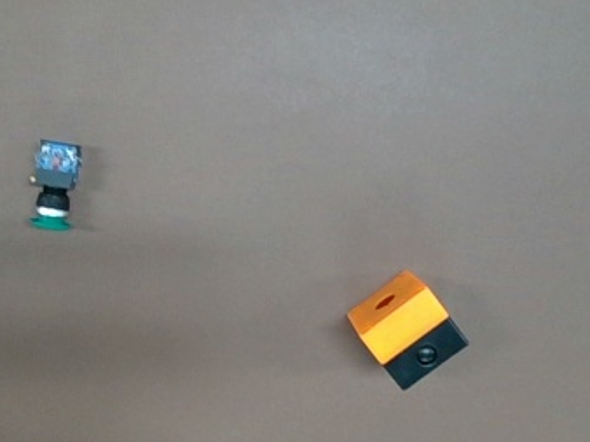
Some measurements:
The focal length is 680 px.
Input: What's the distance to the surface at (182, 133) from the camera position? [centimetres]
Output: Approximately 61.6 cm.
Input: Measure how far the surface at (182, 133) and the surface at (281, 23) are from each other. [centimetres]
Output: About 13.1 cm, straight-line.
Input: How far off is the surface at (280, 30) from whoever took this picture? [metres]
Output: That's 0.611 m.
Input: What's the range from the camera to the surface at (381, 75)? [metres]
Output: Approximately 0.624 m.
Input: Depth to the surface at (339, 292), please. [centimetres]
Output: 64.9 cm, roughly.
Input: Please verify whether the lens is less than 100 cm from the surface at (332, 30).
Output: yes
